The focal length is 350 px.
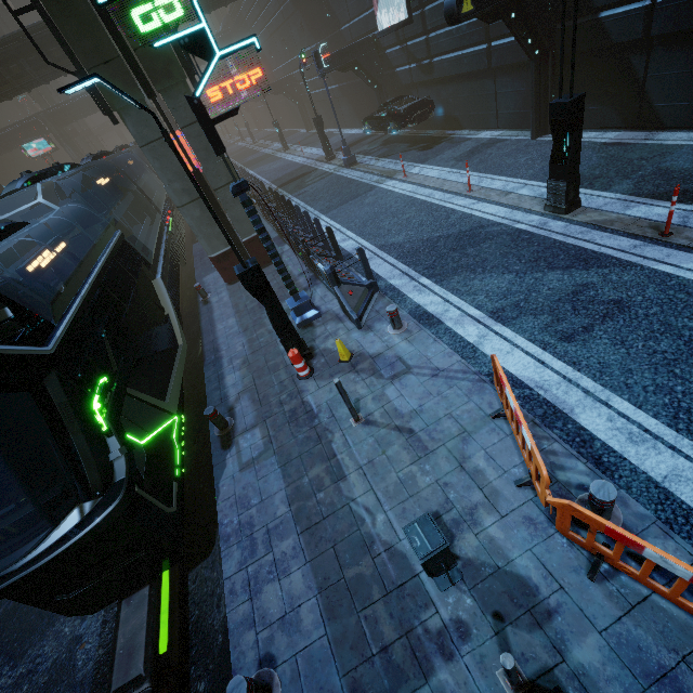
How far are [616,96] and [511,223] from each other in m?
6.22

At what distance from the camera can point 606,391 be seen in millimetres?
4992

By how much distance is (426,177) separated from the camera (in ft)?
46.1

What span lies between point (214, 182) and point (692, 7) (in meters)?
13.0

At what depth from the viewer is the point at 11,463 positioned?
15.3ft

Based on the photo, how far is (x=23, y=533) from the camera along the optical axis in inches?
165

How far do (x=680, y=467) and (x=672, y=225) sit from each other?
18.3 feet

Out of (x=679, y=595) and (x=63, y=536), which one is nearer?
(x=679, y=595)

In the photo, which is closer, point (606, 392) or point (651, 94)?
point (606, 392)

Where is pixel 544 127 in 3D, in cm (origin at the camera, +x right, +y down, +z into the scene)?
(734, -815, 1288)

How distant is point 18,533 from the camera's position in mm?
4188

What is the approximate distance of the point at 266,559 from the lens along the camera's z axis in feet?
16.1

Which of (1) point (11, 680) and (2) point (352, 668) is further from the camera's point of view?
(1) point (11, 680)

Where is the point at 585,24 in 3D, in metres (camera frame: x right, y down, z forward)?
(7.14, -9.64, 10.37)

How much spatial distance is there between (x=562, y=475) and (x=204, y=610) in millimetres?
5780

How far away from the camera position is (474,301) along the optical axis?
7426 mm

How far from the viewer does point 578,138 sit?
763 centimetres

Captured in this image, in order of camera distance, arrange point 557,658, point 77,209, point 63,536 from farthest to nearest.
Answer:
point 77,209, point 63,536, point 557,658

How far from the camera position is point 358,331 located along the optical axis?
8039 millimetres

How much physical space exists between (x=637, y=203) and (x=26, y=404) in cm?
1244

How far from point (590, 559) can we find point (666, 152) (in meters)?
11.0

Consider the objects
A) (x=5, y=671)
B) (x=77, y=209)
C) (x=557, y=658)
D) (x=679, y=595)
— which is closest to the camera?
(x=679, y=595)

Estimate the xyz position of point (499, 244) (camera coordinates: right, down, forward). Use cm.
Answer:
(385, -257, 870)
